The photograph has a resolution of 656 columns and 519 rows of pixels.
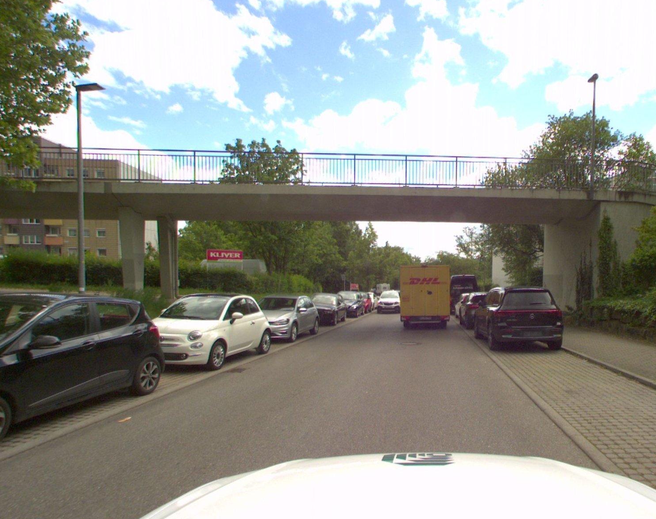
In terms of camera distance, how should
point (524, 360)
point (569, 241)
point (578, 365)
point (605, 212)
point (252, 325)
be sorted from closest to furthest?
point (578, 365) → point (524, 360) → point (252, 325) → point (605, 212) → point (569, 241)

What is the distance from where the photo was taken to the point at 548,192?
15.8 metres

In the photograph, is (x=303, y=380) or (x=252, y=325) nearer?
(x=303, y=380)

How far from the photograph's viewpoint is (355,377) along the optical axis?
7.72 meters

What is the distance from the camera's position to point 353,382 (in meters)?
7.26

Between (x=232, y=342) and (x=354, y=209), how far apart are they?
941cm

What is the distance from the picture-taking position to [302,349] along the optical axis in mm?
12037

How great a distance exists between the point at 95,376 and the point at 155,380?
1220 mm

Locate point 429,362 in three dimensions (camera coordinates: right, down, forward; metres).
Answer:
(2.22, 2.20, 8.98)

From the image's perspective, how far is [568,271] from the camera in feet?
59.9

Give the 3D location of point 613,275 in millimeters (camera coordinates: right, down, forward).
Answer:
(11476, 577, 15452)

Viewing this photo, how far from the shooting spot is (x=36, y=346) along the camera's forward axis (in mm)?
5208

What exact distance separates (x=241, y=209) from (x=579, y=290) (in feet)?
47.6

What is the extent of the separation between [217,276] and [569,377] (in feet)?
71.3

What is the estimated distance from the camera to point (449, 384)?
6.74m

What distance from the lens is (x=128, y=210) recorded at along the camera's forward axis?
18.5 meters

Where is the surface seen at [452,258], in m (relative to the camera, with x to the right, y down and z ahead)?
(15.07, -0.16, 49.82)

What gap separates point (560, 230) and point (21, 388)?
804 inches

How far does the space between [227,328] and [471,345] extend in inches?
256

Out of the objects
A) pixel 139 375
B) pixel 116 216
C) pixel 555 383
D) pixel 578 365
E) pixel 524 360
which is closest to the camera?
pixel 555 383

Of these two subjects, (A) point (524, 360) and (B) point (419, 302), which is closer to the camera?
(A) point (524, 360)

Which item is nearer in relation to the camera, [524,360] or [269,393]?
[269,393]

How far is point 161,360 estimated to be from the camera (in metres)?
7.41
